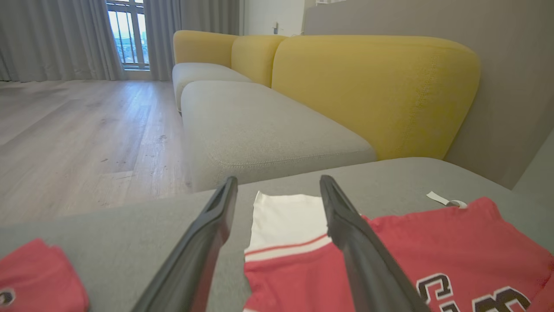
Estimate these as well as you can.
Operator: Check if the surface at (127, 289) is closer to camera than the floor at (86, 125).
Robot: yes
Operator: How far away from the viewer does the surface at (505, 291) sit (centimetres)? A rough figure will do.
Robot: Depth: 21 cm.
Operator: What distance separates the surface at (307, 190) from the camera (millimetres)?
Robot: Looks like 363 mm.
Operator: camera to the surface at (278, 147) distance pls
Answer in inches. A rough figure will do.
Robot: It's roughly 22 in from the lens.
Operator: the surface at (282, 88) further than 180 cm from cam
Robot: no
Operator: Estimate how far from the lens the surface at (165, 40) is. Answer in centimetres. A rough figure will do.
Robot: It's roughly 282 cm from the lens.
